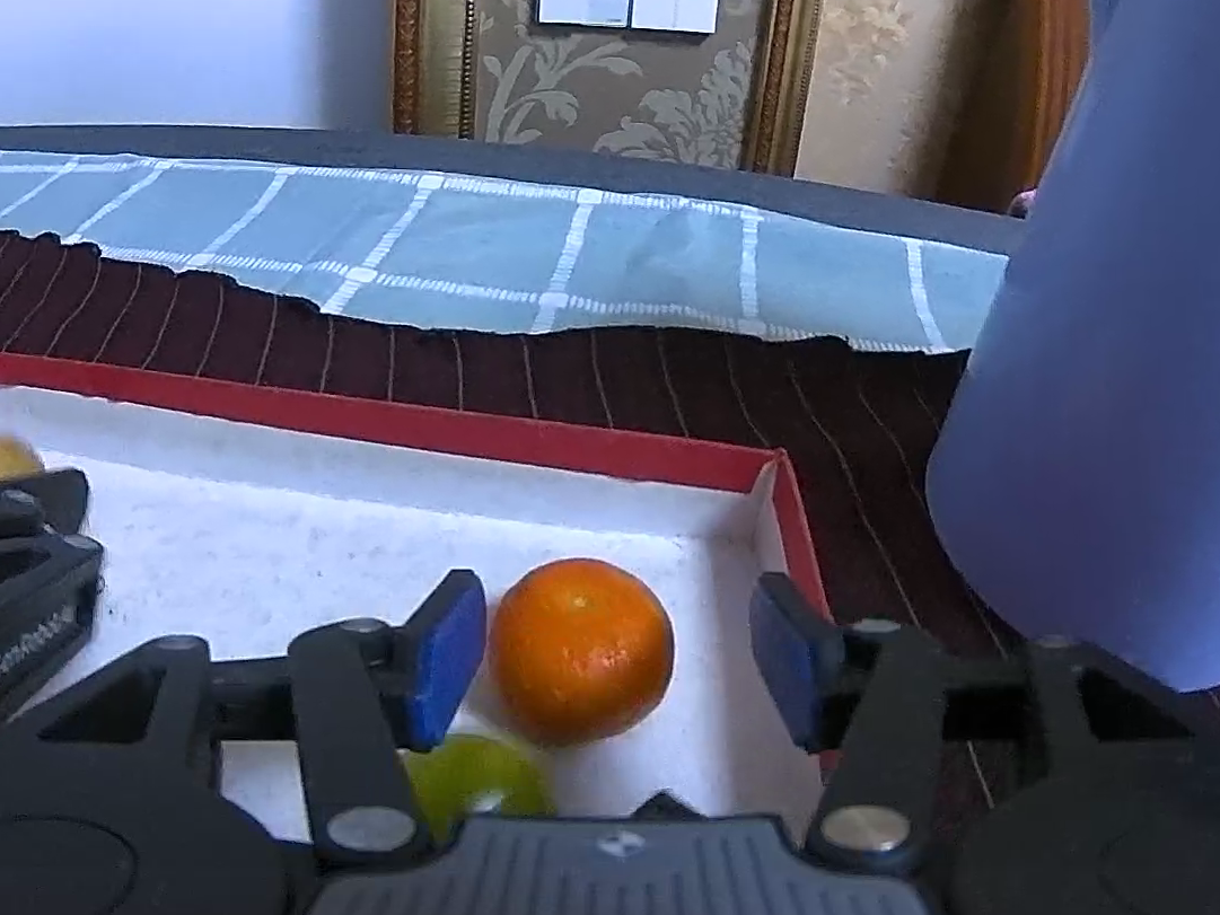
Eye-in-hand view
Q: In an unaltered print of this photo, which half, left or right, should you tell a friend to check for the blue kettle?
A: right
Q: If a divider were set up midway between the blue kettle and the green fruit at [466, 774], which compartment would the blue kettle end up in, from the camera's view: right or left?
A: right
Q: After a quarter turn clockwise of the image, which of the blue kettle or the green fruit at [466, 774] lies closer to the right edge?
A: the blue kettle
